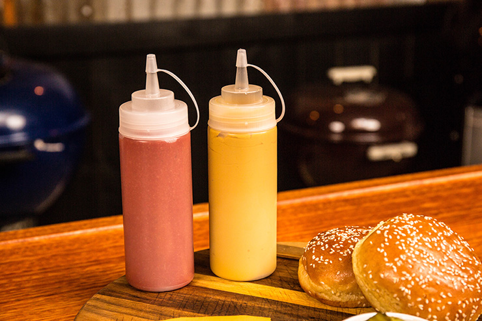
**Question:** What's the z-distance of the plastic squeeze bottle near (155, 187) from the camera, in meters? Round it.
**Answer:** Approximately 0.69 m.

**Question:** The yellow squeeze bottle near (243, 178) and the sesame seed bun near (332, 267): distance, in meters? Round it.
**Answer:** Somewhere around 0.11 m.

**Question:** Give the depth of the sesame seed bun near (332, 267) relative to the camera. [meters] Round it.
**Answer:** It's 0.69 m away.

**Question:** Could you work out the distance between the pointed nozzle cap near (152, 75) and the plastic squeeze bottle near (155, 187), in meters? Round it.
**Answer:** About 0.09 m.

